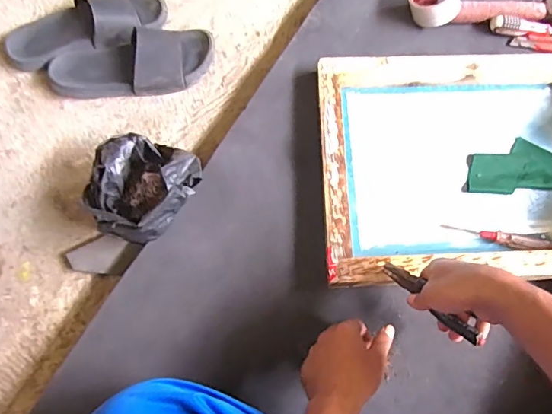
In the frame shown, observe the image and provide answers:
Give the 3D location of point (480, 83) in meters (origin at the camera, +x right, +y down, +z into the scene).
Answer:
(0.342, -0.207, 0.720)

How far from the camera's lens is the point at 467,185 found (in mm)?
672

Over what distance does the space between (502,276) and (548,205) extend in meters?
0.314

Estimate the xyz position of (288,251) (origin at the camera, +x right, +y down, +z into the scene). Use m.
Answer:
(0.021, 0.067, 0.673)

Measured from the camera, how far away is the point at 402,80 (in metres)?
0.734

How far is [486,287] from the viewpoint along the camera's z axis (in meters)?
0.425

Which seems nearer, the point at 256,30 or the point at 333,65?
the point at 333,65

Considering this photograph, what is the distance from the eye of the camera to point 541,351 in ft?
1.229

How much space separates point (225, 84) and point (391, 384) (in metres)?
0.558

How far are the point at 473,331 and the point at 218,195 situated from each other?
0.404 meters

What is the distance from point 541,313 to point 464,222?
11.15 inches

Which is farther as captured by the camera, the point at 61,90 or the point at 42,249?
the point at 61,90

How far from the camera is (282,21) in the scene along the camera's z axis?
84.1 centimetres

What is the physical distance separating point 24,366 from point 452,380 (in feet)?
1.920

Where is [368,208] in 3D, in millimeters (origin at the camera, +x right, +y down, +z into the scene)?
(142, 2, 675)

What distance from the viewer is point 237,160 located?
0.711 m

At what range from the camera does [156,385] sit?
0.500m

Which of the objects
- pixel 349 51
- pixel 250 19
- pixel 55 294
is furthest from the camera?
pixel 250 19

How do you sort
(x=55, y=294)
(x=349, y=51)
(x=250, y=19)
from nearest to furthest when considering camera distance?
(x=55, y=294)
(x=349, y=51)
(x=250, y=19)

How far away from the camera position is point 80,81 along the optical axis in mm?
772

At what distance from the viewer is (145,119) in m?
0.782

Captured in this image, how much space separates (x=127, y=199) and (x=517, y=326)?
0.561 m

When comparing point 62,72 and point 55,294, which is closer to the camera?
point 55,294
